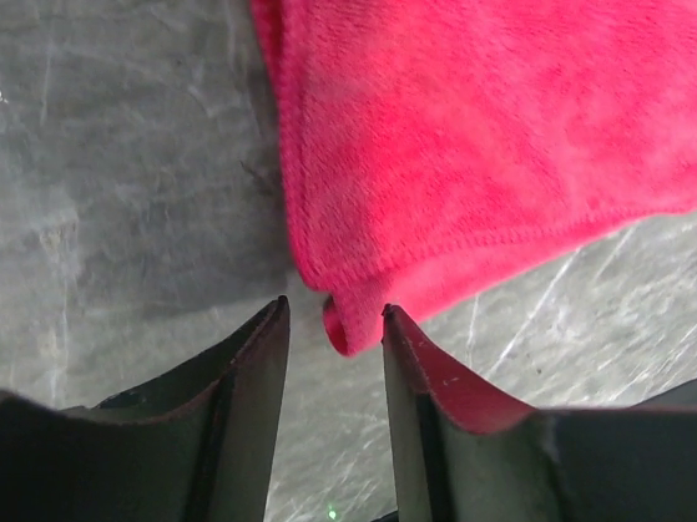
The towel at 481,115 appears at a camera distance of 14.1 cm.
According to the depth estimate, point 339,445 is 24.1 cm from the camera.
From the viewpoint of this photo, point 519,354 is 26.0 cm away.
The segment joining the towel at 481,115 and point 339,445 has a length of 17.3 cm.
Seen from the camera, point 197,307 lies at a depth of 15.0 cm.
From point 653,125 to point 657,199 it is 4.0 cm.
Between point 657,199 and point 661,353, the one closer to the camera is point 657,199.
